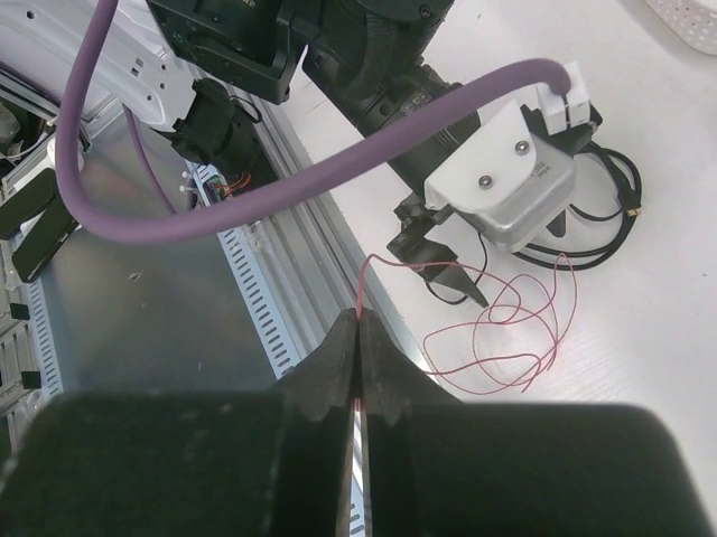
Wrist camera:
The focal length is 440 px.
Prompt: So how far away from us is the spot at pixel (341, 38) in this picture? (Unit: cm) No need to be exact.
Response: Its depth is about 21 centimetres.

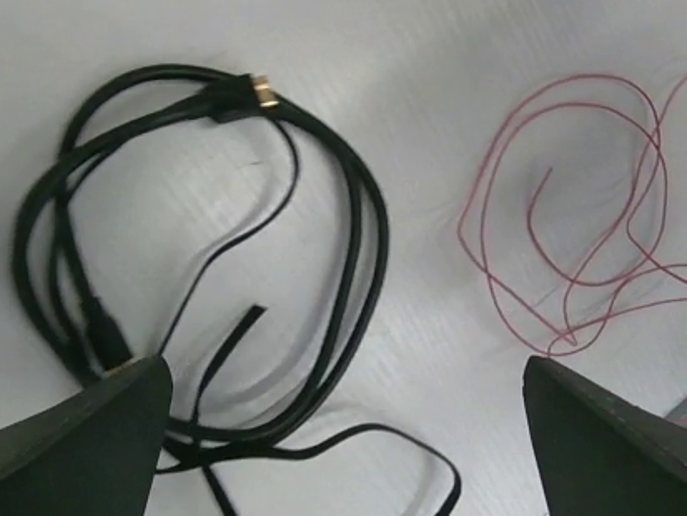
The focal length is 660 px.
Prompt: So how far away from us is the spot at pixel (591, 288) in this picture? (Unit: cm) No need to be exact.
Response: Its depth is about 32 centimetres.

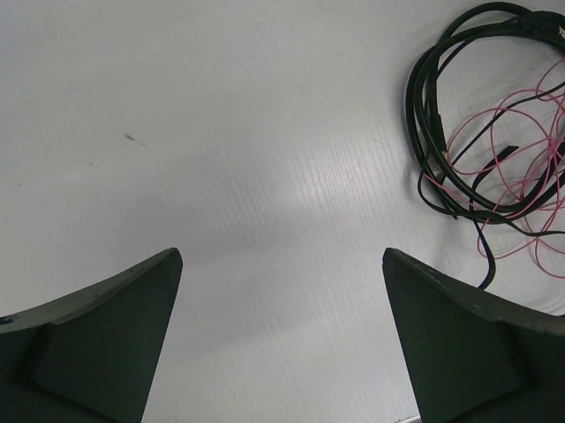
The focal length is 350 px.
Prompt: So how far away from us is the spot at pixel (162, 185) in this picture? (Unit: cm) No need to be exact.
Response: Its depth is about 24 centimetres.

